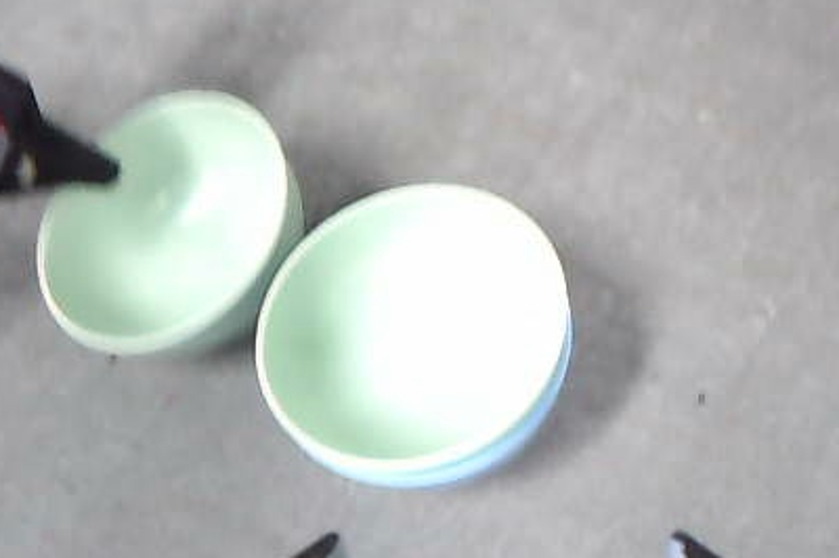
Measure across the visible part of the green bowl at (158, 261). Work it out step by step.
True size: about 14.7 cm
Edge pixels: (104, 351), (238, 101)
Size in the image = sqrt((238 - 104)^2 + (351 - 101)^2) = 284 px
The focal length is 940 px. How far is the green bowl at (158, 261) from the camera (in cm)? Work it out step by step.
Depth = focal length * true size / size in the image = 940 * 14.7 / 284 = 48.7 cm
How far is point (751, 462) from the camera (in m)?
0.42
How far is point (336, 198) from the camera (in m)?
0.52
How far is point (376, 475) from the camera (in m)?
0.39
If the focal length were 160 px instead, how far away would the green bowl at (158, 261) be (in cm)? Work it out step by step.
Depth = focal length * true size / size in the image = 160 * 14.7 / 284 = 8.3 cm
